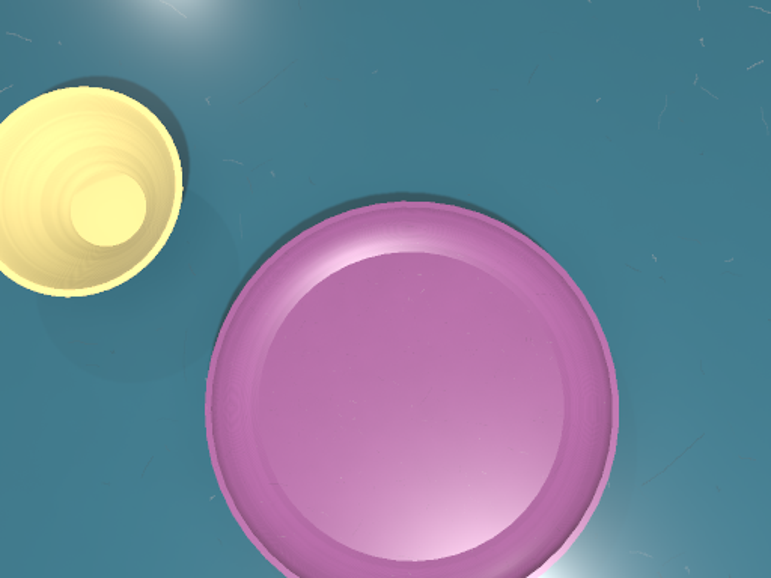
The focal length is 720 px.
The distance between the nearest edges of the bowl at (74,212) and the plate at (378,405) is 5.2 centimeters.
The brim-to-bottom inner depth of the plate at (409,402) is 1.7 centimeters.
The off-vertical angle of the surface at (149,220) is 39 deg.
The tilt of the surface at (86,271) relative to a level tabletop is 53 deg.
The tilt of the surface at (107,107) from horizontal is 54 deg.
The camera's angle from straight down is 8 deg.
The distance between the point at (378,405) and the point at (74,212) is 22.5 centimeters.
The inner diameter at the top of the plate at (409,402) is 22.9 centimeters.
